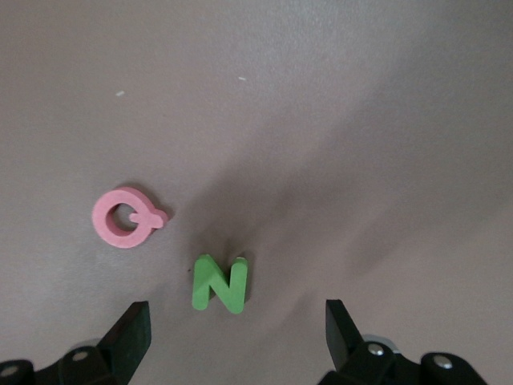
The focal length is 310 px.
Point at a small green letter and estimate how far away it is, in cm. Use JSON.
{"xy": [209, 276], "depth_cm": 17.3}
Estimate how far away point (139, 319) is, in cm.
13.7
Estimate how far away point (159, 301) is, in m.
0.19
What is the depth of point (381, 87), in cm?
16.0
